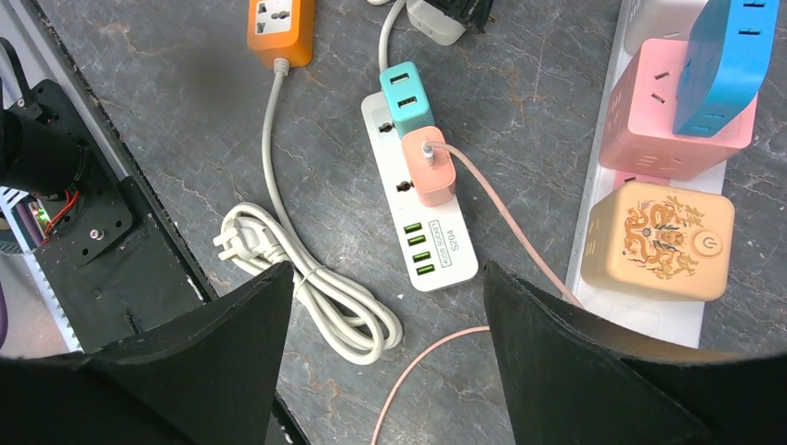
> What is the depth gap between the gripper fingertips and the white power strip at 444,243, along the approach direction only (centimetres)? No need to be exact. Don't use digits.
nine centimetres
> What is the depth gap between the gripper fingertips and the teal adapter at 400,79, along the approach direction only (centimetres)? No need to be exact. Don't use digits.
sixteen centimetres
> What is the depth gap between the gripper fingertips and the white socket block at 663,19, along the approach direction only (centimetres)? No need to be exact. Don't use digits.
seventeen centimetres
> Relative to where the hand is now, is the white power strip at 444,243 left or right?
right
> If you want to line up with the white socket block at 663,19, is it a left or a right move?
right
